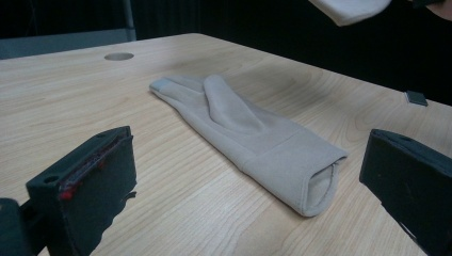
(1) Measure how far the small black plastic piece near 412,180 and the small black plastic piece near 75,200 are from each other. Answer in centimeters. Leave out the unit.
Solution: 11.1
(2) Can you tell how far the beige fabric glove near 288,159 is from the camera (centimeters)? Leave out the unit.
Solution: 20.3
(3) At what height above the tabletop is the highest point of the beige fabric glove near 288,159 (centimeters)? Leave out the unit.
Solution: 1.6
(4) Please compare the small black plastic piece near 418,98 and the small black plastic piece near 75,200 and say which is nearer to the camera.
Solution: small black plastic piece near 75,200
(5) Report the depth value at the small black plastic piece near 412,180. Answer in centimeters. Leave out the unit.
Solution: 8.1
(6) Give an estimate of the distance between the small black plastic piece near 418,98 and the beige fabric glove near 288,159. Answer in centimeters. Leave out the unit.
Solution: 25.4
